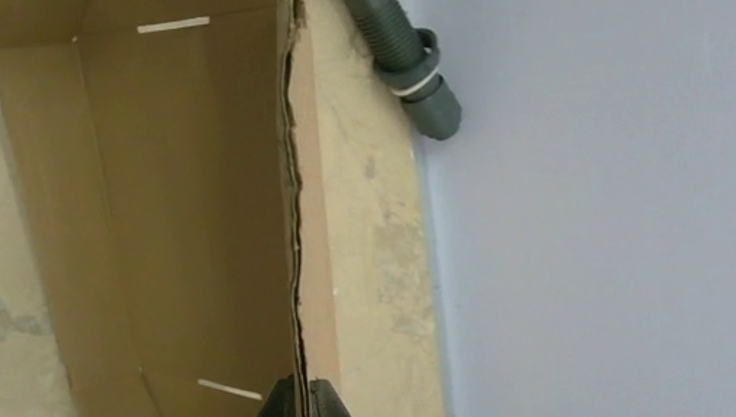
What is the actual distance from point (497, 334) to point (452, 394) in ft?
0.338

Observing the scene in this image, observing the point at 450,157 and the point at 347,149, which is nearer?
the point at 347,149

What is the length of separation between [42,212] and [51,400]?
0.469ft

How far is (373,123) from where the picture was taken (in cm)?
67.7

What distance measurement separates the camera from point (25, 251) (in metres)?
0.430

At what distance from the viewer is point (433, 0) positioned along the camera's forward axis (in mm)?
713

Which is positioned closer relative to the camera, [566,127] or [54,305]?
[54,305]

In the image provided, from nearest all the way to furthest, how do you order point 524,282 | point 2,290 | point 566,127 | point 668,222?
point 2,290 < point 668,222 < point 566,127 < point 524,282

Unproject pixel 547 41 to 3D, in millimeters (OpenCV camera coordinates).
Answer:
(173, -162, 636)

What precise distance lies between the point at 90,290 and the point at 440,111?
1.332 feet

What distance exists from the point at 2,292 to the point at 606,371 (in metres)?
0.567

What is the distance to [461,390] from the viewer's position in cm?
78.6

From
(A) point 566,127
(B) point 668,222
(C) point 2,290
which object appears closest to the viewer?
(C) point 2,290

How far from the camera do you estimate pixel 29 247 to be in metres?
0.432

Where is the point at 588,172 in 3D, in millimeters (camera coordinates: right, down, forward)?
(212, -34, 632)

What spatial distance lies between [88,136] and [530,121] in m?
0.438

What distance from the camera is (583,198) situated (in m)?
0.640

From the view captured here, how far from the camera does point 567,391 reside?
689mm

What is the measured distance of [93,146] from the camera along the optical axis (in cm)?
40.1

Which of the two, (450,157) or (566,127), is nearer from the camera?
(566,127)

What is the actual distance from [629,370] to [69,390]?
20.54 inches

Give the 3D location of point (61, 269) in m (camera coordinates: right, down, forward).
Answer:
(-0.217, 0.042, 0.422)

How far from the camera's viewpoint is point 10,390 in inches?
16.56
